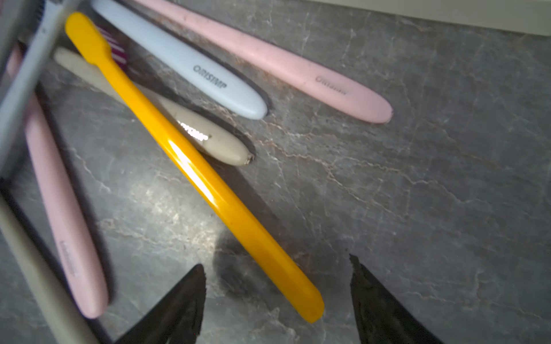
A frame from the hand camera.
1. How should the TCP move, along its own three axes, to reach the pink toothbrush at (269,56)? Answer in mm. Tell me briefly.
Go 5 mm left, 91 mm up and 50 mm forward.
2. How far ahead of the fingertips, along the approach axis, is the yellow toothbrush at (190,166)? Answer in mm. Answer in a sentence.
Ignoring sideways offset, the yellow toothbrush at (190,166) is ahead of the fingertips along the approach axis by 18 mm.
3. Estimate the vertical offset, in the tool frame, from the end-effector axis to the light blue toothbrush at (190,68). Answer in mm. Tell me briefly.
Move 86 mm up.
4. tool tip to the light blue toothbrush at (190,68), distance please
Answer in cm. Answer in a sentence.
The light blue toothbrush at (190,68) sits 10.7 cm from the gripper's fingertips.
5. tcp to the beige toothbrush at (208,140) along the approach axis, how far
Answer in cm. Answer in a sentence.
The approach depth from the fingertips to the beige toothbrush at (208,140) is about 2.9 cm.
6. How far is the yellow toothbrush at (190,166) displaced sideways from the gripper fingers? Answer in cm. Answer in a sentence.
Compared with the fingertips, the yellow toothbrush at (190,166) sits off to the side by 4.1 cm left.
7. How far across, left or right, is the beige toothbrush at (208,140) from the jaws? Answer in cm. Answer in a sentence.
With respect to the gripper tips, the lateral displacement of the beige toothbrush at (208,140) is 3.5 cm left.
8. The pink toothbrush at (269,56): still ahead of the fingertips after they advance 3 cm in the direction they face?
yes
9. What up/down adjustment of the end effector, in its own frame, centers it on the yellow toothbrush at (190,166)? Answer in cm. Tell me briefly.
The gripper should go 4.8 cm up.
